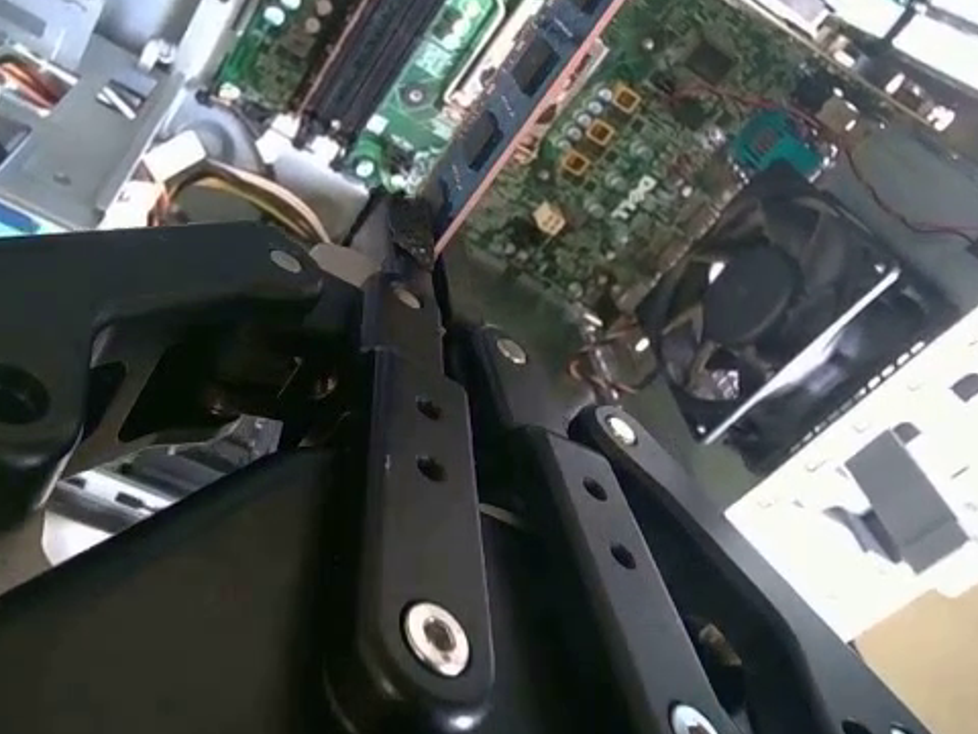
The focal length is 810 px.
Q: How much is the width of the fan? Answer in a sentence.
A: Width-wise, the fan comes in at 9.4 centimetres.
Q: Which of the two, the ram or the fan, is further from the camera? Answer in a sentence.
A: Between the fan and the ram, the one that lies farther from the camera is the fan.
